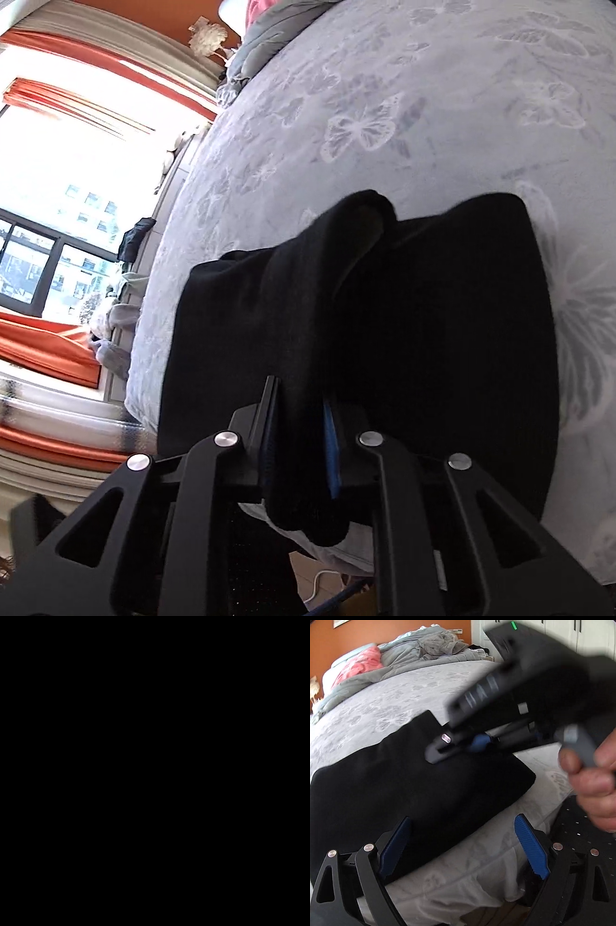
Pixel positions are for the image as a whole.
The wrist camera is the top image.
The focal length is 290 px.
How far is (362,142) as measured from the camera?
253 millimetres

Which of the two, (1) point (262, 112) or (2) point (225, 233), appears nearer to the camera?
(2) point (225, 233)

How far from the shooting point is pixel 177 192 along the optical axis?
1601 millimetres

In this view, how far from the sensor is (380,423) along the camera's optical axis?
0.134m

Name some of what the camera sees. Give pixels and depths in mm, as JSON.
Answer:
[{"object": "pants", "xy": [443, 331], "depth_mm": 128}]

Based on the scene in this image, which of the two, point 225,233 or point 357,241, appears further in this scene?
point 225,233

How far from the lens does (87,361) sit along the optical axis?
1393mm

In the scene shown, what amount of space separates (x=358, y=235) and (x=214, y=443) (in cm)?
10.8

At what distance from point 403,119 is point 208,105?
1.934 metres

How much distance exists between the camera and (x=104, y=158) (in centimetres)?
173.5

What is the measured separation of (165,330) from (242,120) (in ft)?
1.697

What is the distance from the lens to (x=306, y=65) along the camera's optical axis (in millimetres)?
458

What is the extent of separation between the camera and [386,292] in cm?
15.1

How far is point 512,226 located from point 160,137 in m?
2.590

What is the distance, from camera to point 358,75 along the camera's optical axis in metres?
0.305

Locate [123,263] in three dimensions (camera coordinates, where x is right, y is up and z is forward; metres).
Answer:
(-1.071, 0.259, 1.448)

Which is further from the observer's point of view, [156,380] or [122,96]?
[122,96]

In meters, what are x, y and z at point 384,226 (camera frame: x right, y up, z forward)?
(0.040, 0.042, 0.143)
